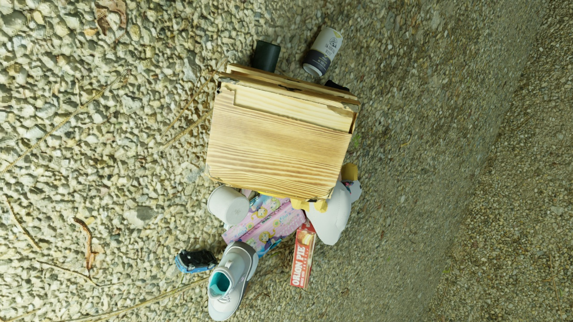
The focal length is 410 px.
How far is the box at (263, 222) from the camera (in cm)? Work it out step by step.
Opposite edges: (230, 244), (277, 197)
Physical size ~ 18.2 cm
Apparent size = sqrt((277 - 230)**2 + (244 - 197)**2) = 66 px
Distance from the camera = focal length * physical size / apparent size = 410 * 18.2 / 66 = 113.1 cm
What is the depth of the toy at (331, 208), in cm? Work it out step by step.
Opposite edges: (293, 207), (357, 165)
Physical size ~ 21.9 cm
Apparent size = sqrt((357 - 293)**2 + (207 - 165)**2) = 77 px
Distance from the camera = focal length * physical size / apparent size = 410 * 21.9 / 77 = 116.6 cm
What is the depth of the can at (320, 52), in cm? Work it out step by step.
Opposite edges: (334, 29), (309, 73)
Physical size ~ 13.1 cm
Apparent size = sqrt((334 - 309)**2 + (73 - 29)**2) = 51 px
Distance from the camera = focal length * physical size / apparent size = 410 * 13.1 / 51 = 105.3 cm
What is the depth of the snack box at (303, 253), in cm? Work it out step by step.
Opposite edges: (308, 218), (296, 286)
Physical size ~ 21.7 cm
Apparent size = sqrt((308 - 296)**2 + (286 - 218)**2) = 69 px
Distance from the camera = focal length * physical size / apparent size = 410 * 21.7 / 69 = 128.9 cm
